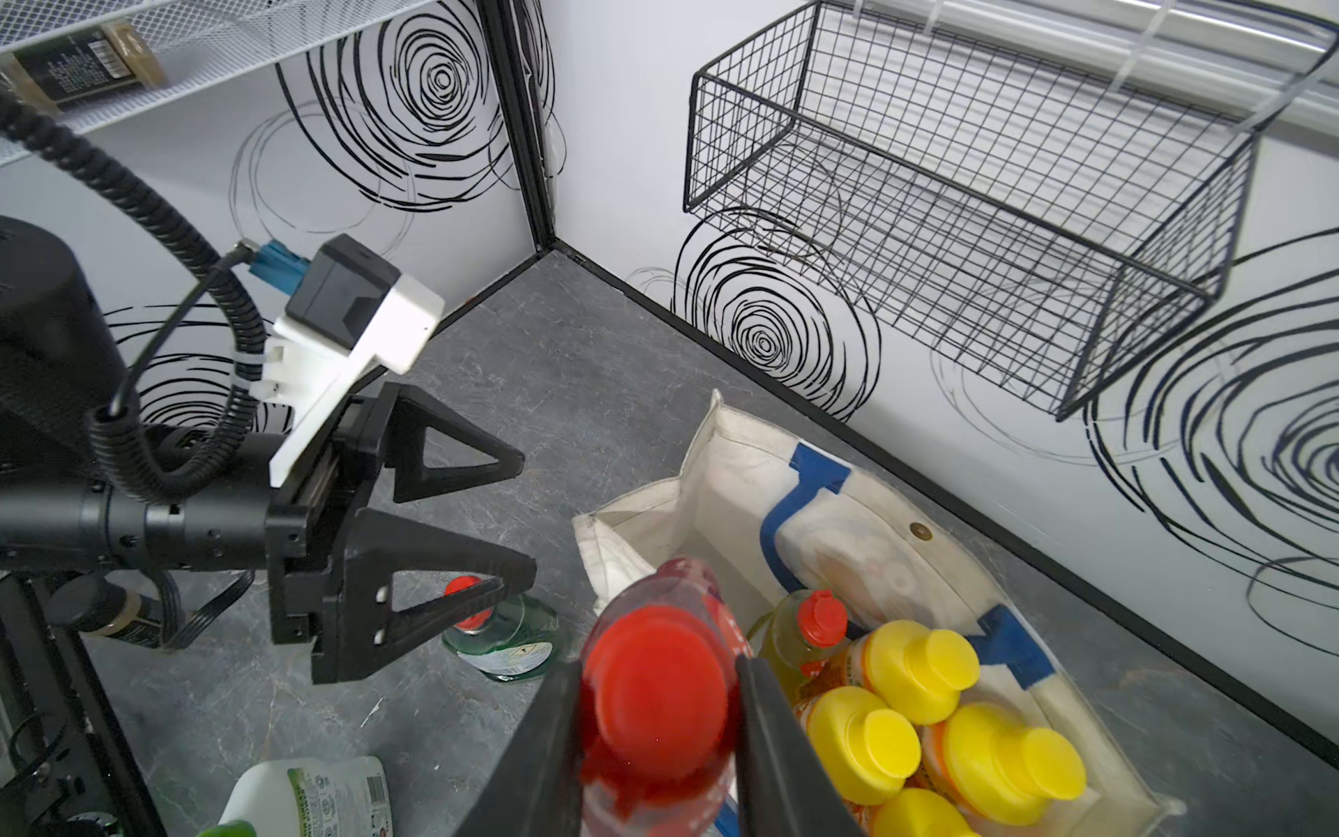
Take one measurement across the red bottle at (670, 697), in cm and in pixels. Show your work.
Actual size ≈ 2.7 cm
Edges: (582, 696), (739, 698)
Size in pixels = sqrt((739 - 582)^2 + (698 - 696)^2) = 157 px
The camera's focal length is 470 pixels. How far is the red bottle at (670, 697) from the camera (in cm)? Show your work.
Distance = focal length * actual size / size in pixels = 470 * 2.7 / 157 = 8.1 cm
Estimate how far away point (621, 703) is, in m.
0.08
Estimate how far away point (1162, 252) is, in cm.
28.4
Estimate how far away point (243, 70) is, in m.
0.36
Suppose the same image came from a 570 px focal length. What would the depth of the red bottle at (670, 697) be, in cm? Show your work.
Distance = focal length * actual size / size in pixels = 570 * 2.7 / 157 = 9.8 cm
